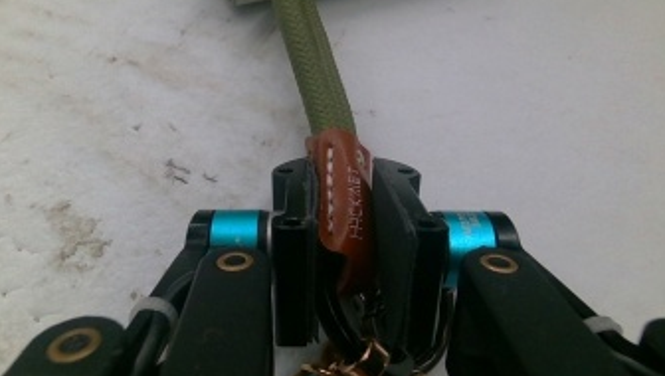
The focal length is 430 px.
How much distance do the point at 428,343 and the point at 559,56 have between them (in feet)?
0.42

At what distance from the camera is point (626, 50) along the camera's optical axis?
0.17 meters

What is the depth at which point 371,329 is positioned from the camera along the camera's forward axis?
86 mm

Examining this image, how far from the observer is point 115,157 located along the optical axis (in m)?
0.12

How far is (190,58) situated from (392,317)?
0.360 feet

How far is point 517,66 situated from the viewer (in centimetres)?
15.5

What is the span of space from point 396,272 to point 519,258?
21 millimetres

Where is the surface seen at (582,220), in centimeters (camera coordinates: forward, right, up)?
(12.4, 7.0, -0.9)

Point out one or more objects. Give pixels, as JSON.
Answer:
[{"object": "green cord", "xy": [311, 64]}]

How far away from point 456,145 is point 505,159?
15mm

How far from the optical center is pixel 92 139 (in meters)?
0.12

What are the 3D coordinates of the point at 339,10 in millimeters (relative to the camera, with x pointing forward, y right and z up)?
(162, 2, 66)

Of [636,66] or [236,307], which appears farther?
[636,66]

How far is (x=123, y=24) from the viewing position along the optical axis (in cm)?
14.9

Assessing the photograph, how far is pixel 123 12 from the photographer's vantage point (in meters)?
0.15

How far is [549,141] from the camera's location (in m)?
0.14

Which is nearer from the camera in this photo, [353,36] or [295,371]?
[295,371]

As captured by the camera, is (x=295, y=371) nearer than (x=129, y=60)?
Yes
